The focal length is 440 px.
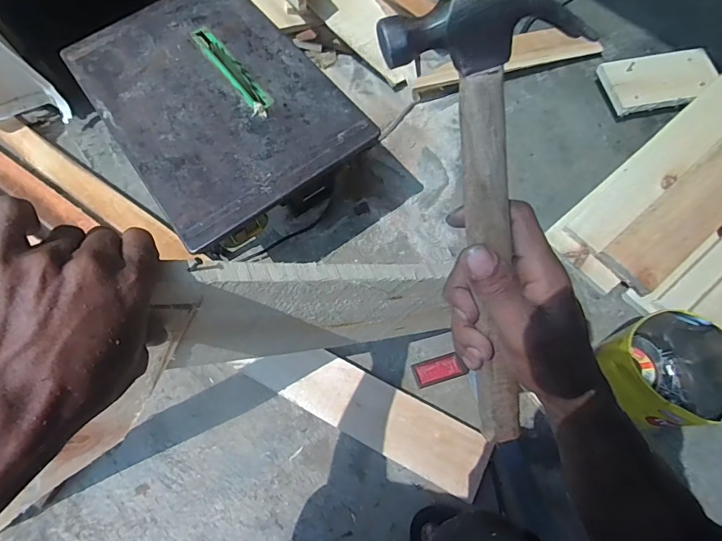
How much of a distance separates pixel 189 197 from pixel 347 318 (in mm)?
320

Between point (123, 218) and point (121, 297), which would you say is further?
point (123, 218)

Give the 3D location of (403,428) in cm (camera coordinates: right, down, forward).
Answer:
(6.6, 24.6, 68.6)

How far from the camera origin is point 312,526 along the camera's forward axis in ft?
2.160

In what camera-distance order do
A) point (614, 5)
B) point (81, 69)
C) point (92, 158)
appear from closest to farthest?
point (81, 69)
point (92, 158)
point (614, 5)

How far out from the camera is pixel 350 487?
0.677 meters

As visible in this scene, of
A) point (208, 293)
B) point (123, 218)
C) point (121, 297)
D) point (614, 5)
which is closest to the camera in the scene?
point (121, 297)

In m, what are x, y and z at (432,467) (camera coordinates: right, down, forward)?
(0.107, 0.299, 0.667)

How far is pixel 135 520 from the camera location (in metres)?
0.667

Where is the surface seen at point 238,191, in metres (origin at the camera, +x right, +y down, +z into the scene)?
(-0.177, -0.113, 0.627)

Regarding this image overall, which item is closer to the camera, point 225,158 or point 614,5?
point 225,158

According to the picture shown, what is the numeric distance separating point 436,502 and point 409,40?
0.648m

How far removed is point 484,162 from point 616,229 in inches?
25.14

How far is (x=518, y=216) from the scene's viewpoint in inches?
10.62

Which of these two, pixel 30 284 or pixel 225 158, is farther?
pixel 225 158

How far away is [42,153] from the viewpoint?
0.915 m

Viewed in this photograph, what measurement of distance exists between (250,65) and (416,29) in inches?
23.43

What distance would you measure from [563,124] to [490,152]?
80.7cm

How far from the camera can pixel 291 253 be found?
832 millimetres

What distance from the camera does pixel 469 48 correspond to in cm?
21.1

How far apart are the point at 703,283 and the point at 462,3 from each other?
2.426 ft

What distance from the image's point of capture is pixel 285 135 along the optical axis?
2.172ft

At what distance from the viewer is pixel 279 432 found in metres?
0.714
